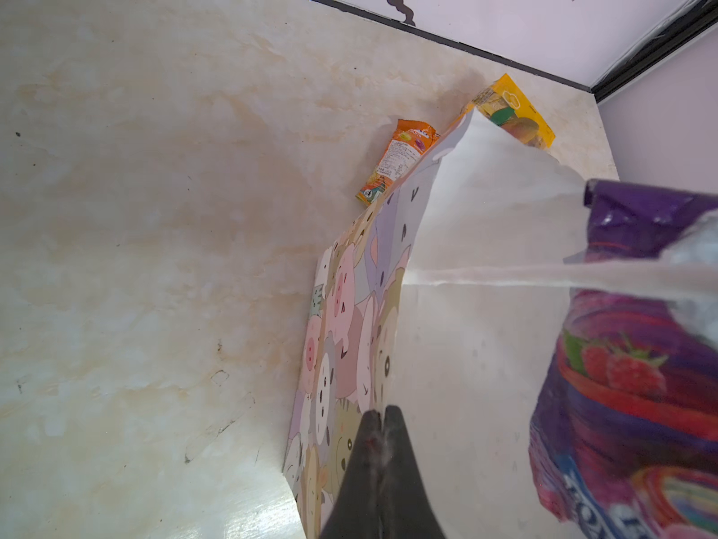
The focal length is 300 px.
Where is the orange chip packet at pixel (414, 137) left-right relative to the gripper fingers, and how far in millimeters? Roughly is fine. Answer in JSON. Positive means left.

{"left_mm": -55}

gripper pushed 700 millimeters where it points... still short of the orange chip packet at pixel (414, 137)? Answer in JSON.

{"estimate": false}

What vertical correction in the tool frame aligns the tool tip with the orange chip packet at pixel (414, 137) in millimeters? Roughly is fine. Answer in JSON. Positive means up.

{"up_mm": 39}

